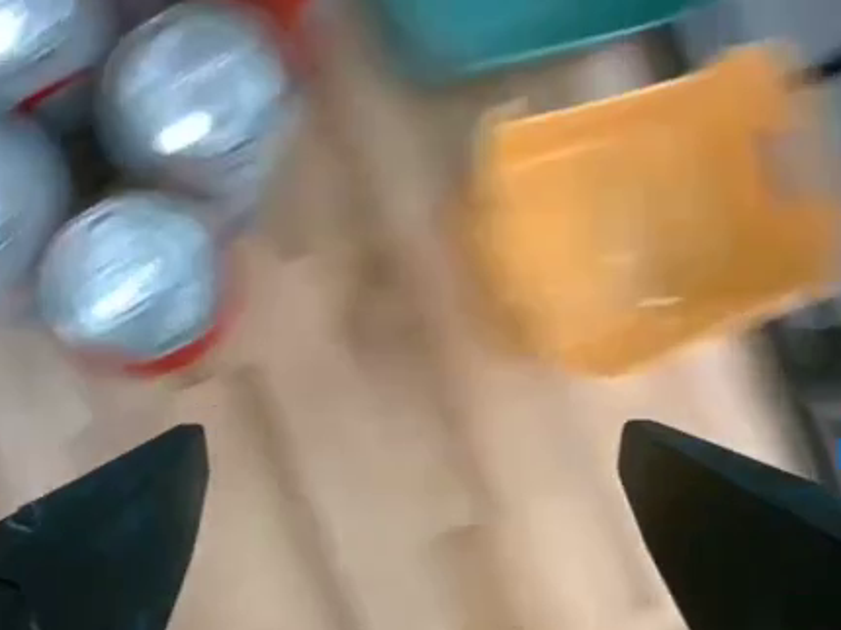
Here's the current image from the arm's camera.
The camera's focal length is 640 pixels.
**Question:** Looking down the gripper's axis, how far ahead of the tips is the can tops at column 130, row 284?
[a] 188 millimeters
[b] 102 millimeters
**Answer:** b

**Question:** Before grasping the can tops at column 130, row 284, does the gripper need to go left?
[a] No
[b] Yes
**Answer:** b

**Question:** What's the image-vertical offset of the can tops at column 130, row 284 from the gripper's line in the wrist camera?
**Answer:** 4 millimeters up

